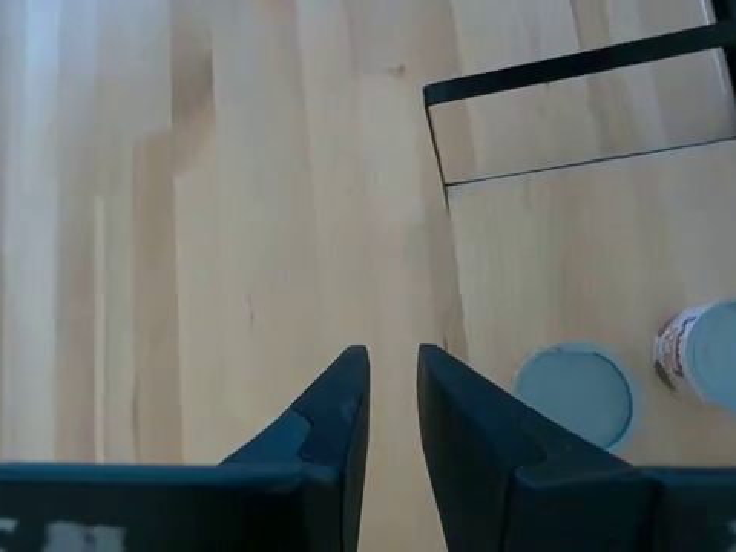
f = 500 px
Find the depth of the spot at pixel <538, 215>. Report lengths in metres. About 0.354 metres.
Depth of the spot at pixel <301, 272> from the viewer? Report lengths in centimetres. About 43.4 centimetres.
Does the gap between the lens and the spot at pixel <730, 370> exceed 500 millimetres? No.
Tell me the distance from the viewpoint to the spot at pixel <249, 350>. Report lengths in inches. About 17.0 inches.
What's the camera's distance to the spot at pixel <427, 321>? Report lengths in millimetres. About 403 millimetres.
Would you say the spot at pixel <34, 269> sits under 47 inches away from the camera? Yes.
